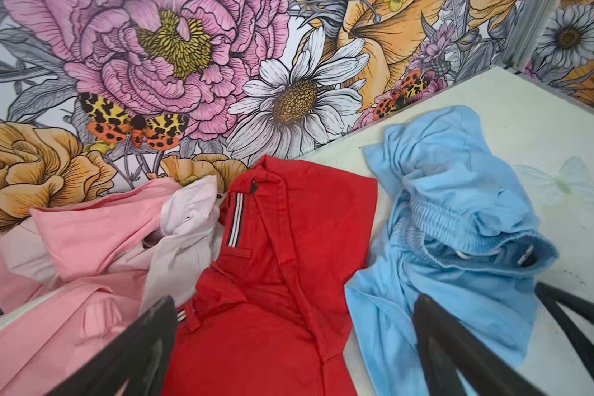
Compared with the jaws, the sky-blue cloth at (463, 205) is off to the right.
In the gripper's forward direction, the gap from the tips to the sky-blue cloth measures 0.220 m.
